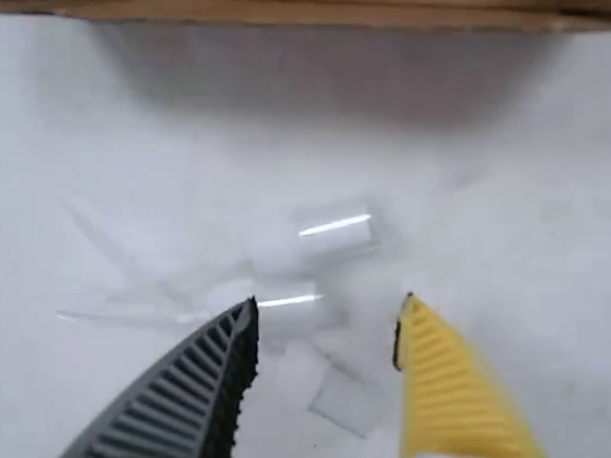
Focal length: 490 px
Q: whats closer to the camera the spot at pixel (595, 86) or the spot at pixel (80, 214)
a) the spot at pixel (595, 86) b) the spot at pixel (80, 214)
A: a
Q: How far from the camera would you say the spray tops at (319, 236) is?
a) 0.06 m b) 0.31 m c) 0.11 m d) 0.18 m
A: d
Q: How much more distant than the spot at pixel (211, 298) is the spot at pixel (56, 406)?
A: 0.05 m
